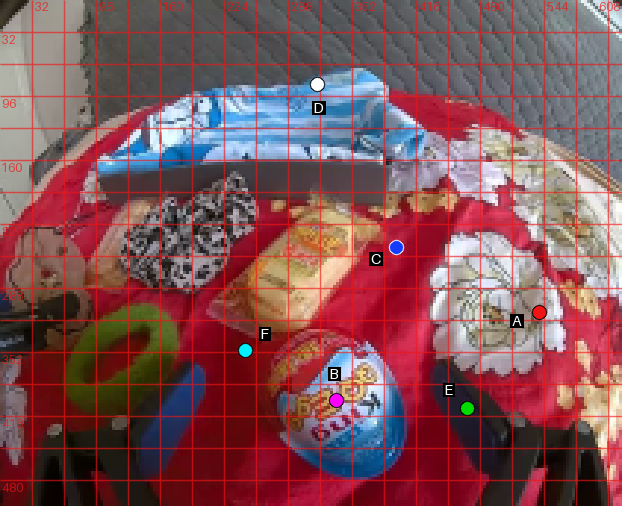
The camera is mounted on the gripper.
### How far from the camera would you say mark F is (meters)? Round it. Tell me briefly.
Maybe 0.13 meters.

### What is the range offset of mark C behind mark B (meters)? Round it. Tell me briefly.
Roughly 0.10 meters farther from the camera.

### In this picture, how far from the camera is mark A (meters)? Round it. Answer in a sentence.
Mark A sits about 0.12 meters away.

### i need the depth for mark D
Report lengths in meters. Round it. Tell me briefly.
Looks like 0.34 meters.

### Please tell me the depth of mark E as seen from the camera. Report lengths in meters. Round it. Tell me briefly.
0.07 meters from the camera.

